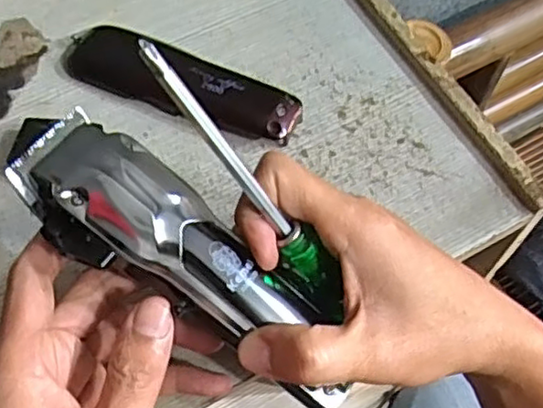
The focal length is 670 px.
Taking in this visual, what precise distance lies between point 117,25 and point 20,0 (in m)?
0.069

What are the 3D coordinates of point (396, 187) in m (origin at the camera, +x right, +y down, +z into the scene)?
(0.071, -0.009, 0.380)

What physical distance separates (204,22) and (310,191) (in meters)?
0.197

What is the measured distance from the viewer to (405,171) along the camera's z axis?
0.385 meters

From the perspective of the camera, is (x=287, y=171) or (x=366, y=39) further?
(x=366, y=39)

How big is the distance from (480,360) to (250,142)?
0.179 meters

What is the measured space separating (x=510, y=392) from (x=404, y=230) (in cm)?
10.0

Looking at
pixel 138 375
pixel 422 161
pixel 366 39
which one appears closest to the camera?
pixel 138 375

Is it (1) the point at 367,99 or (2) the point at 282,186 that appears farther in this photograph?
(1) the point at 367,99

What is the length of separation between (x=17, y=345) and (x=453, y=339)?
0.178m

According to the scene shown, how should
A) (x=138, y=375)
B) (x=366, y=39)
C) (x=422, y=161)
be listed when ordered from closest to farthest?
1. (x=138, y=375)
2. (x=422, y=161)
3. (x=366, y=39)

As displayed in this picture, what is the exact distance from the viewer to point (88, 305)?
0.980 feet

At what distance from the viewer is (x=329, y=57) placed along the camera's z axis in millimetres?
423

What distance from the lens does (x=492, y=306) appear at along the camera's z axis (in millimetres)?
297

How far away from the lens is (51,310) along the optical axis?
0.284 meters

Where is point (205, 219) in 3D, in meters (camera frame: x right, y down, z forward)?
(-0.028, 0.007, 0.291)

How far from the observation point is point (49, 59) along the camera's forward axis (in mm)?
419

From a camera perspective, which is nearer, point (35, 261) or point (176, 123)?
point (35, 261)

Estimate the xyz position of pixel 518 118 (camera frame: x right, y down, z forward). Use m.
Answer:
(0.399, -0.137, 1.083)

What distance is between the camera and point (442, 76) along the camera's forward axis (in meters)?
0.407

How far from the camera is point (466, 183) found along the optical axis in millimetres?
383

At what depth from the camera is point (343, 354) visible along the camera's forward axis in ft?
0.865

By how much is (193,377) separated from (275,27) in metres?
0.233
